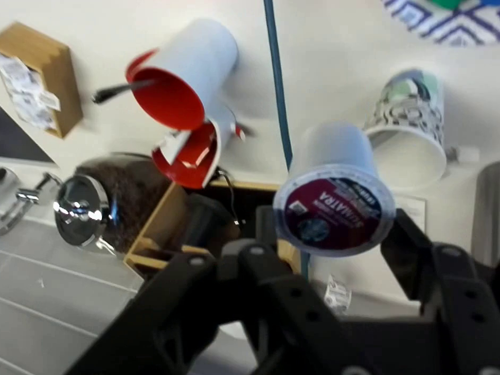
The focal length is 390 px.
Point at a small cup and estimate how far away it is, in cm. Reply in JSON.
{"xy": [406, 104], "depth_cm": 36.2}
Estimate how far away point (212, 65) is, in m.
0.431
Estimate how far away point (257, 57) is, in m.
0.477
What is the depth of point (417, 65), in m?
0.406
